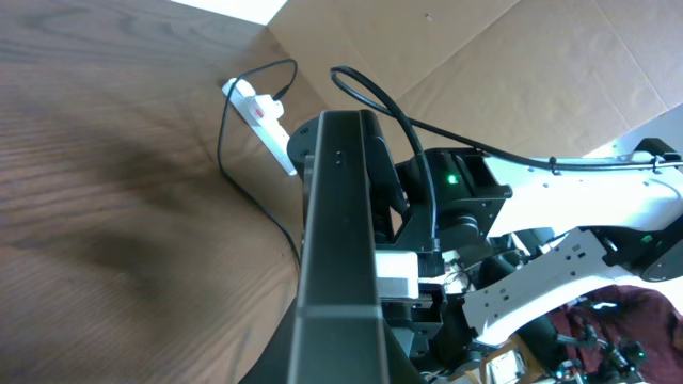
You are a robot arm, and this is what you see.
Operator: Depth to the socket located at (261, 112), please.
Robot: 610 mm
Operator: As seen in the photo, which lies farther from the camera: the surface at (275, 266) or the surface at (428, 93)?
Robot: the surface at (428, 93)
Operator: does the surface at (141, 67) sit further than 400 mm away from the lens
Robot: yes
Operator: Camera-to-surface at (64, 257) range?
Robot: 290 mm
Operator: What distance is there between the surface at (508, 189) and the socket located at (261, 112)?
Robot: 456 mm
